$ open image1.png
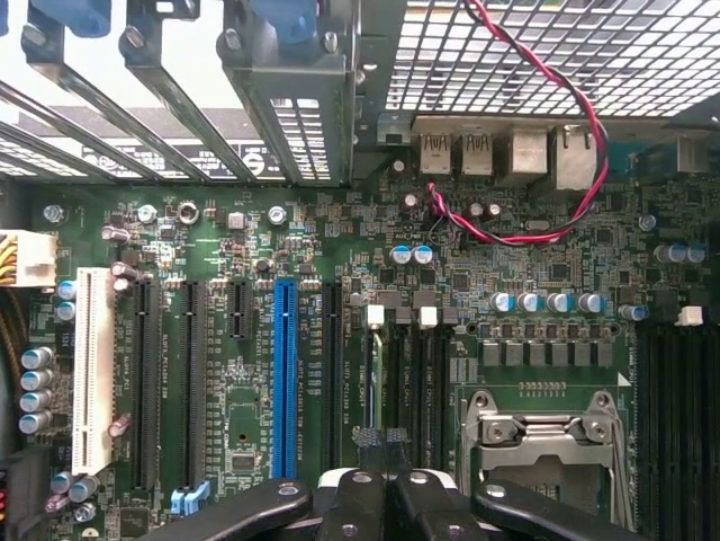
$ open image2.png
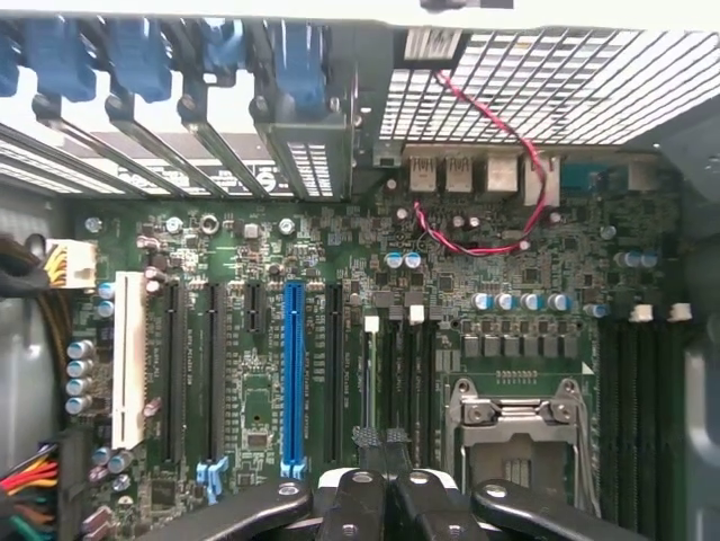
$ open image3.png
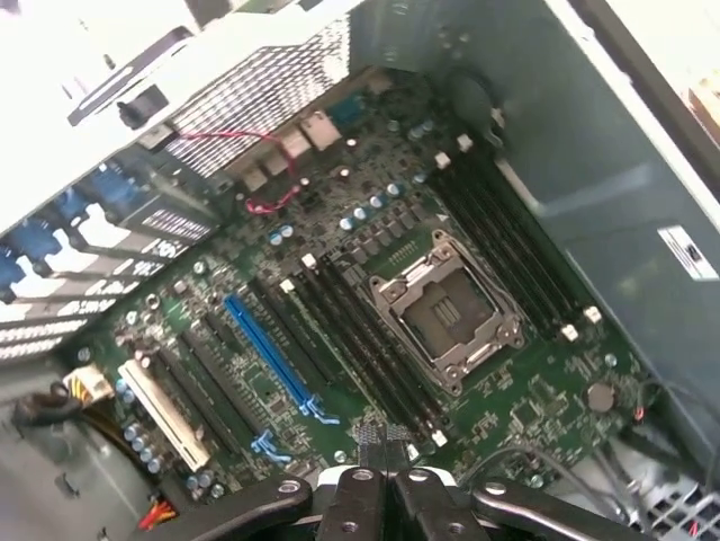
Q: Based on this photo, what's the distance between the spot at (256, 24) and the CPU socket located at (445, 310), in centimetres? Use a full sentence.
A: Going straight from the spot at (256, 24) to the CPU socket located at (445, 310) covers 21 cm.
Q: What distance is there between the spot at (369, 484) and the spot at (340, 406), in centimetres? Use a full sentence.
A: The 3D distance between the spot at (369, 484) and the spot at (340, 406) comes to 22 cm.
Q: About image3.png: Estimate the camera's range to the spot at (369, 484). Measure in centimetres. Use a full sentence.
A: The camera sees the spot at (369, 484) at a depth of 9 cm.
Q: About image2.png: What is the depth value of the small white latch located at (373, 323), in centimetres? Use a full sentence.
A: The small white latch located at (373, 323) appears at a camera distance of 21 cm.
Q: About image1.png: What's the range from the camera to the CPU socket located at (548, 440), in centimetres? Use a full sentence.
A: The CPU socket located at (548, 440) lies at roughly 19 cm from the camera.
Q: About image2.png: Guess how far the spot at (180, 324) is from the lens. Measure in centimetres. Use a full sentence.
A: From the look of it, the spot at (180, 324) is 22 cm from the camera.
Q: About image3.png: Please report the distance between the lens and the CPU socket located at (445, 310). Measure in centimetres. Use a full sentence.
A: The distance between the lens and the CPU socket located at (445, 310) is 31 cm.
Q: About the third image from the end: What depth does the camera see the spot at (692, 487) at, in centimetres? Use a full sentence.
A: Along the camera's viewing axis, the spot at (692, 487) is 20 cm out.
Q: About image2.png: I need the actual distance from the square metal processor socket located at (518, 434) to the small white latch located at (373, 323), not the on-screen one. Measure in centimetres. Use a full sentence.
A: From the square metal processor socket located at (518, 434) to the small white latch located at (373, 323) it is 10 cm.
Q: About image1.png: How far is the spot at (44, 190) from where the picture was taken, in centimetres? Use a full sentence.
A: The spot at (44, 190) lies at roughly 20 cm from the camera.
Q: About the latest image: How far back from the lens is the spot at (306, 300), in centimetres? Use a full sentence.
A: The spot at (306, 300) is at a depth of 31 cm.
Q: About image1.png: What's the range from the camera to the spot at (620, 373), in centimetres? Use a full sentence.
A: From the look of it, the spot at (620, 373) is 20 cm from the camera.
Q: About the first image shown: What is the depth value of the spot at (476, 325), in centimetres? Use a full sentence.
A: In camera coordinates, the spot at (476, 325) has a depth of 20 cm.
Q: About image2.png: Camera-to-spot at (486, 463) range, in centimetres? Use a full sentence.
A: The spot at (486, 463) has a depth from the camera of 23 cm.
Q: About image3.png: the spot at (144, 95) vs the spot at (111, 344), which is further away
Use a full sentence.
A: Between the spot at (144, 95) and the spot at (111, 344), the object deeper in the scene is the spot at (111, 344).
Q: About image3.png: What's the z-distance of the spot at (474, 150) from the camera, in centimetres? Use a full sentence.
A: The spot at (474, 150) has a depth from the camera of 32 cm.
